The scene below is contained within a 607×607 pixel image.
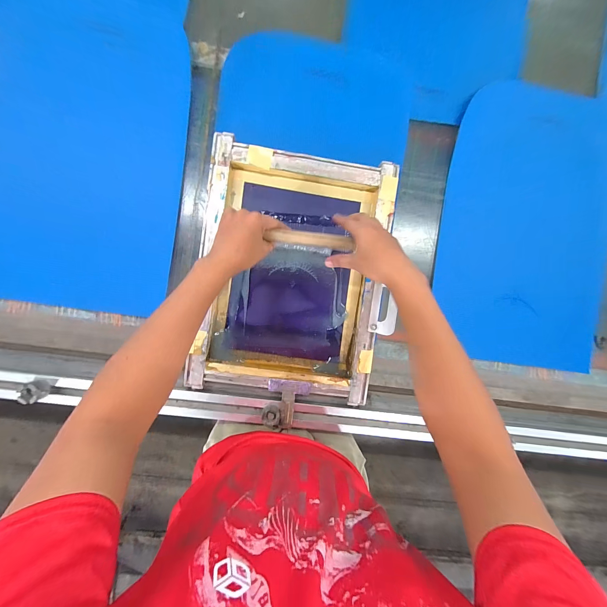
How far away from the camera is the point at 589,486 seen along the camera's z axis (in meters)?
1.411

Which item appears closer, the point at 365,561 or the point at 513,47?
the point at 365,561

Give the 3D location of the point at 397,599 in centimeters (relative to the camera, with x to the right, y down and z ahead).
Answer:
(7.3, 23.0, 21.2)

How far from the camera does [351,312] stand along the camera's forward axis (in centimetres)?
58.6

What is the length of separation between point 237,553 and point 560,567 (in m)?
0.252

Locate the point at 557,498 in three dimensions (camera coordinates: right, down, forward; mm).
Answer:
(1272, 973, 1367)

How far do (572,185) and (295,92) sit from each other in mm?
649

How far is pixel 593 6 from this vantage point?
1.851ft

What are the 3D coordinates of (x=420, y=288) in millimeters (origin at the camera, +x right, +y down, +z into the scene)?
(151, -19, 352)

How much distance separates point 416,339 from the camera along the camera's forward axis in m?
0.352

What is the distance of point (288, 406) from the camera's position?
54.8 centimetres

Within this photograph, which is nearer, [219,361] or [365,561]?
[365,561]

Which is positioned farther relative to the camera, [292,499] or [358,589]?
[292,499]

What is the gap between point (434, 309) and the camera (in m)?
0.349

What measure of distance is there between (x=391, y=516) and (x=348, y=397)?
3.919 ft

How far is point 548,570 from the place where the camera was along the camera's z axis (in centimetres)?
20.9

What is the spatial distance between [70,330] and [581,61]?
1191 mm

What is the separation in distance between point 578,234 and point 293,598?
2.762ft

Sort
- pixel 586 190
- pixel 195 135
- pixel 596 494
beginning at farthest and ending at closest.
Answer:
pixel 596 494, pixel 586 190, pixel 195 135

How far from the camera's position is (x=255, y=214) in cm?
40.7

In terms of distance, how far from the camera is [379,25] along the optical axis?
547 millimetres

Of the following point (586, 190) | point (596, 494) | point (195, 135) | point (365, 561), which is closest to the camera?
point (365, 561)

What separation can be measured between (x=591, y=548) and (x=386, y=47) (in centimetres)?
227.1
